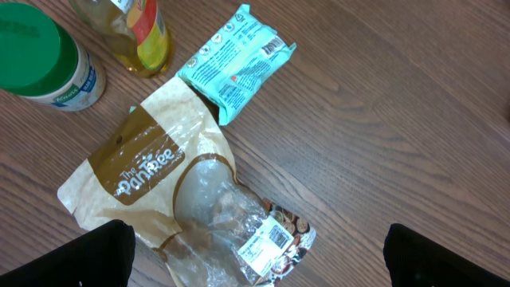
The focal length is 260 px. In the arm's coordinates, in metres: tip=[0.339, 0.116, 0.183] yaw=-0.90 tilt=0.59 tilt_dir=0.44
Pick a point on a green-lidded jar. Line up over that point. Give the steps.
Green-lidded jar: pixel (52, 74)
Going straight down, the gripper lands at: (229, 196)
Error right in the image ≈ -0.141 m
Error up in the image ≈ 0.096 m
Image right, in the arm's axes = (cos(yaw), sin(yaw)) = (cos(-0.90), sin(-0.90)) = (0.622, -0.783)
Image up, in the arm's axes = (-sin(yaw), cos(yaw)) = (0.783, 0.622)
Move = error right × image right + error up × image up = -0.141 × (0.622, -0.783) + 0.096 × (0.783, 0.622) = (-0.013, 0.170) m
Target = tip + move = (0.339, 0.116) + (-0.013, 0.170) = (0.326, 0.286) m
Length of the move = √((-0.013)² + 0.170²) = 0.170 m
Lined up before moving (within 0.02 m)? 0.170 ≥ 0.02, so no
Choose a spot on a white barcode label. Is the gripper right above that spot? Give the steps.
White barcode label: pixel (275, 45)
Going straight down, the gripper lands at: (229, 196)
Error right in the image ≈ 0.047 m
Error up in the image ≈ 0.163 m
Image right, in the arm's axes = (cos(yaw), sin(yaw)) = (cos(-0.90), sin(-0.90)) = (0.622, -0.783)
Image up, in the arm's axes = (-sin(yaw), cos(yaw)) = (0.783, 0.622)
Move = error right × image right + error up × image up = 0.047 × (0.622, -0.783) + 0.163 × (0.783, 0.622) = (0.157, 0.065) m
Target = tip + move = (0.339, 0.116) + (0.157, 0.065) = (0.496, 0.181) m
Length of the move = √(0.157² + 0.065²) = 0.170 m
Lined up (within 0.02 m)? 0.170 ≥ 0.02, so no
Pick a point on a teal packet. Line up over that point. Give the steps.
Teal packet: pixel (227, 71)
Going straight down, the gripper lands at: (229, 196)
Error right in the image ≈ -0.006 m
Error up in the image ≈ 0.128 m
Image right, in the arm's axes = (cos(yaw), sin(yaw)) = (cos(-0.90), sin(-0.90)) = (0.622, -0.783)
Image up, in the arm's axes = (-sin(yaw), cos(yaw)) = (0.783, 0.622)
Move = error right × image right + error up × image up = -0.006 × (0.622, -0.783) + 0.128 × (0.783, 0.622) = (0.096, 0.084) m
Target = tip + move = (0.339, 0.116) + (0.096, 0.084) = (0.435, 0.200) m
Length of the move = √(0.096² + 0.084²) = 0.128 m
Lined up before moving (within 0.02 m)? 0.128 ≥ 0.02, so no
